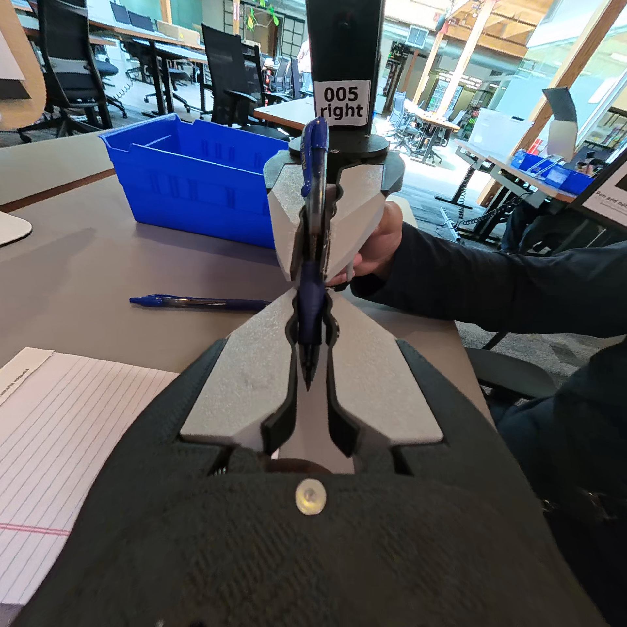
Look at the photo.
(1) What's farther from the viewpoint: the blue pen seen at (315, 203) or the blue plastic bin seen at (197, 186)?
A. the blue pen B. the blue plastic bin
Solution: B.
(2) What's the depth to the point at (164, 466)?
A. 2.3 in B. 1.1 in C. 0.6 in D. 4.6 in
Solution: A.
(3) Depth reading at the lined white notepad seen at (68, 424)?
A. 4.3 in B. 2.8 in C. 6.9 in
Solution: C.
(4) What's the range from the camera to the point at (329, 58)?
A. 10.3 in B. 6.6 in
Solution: B.
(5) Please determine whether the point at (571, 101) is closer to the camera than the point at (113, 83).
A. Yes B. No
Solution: A.
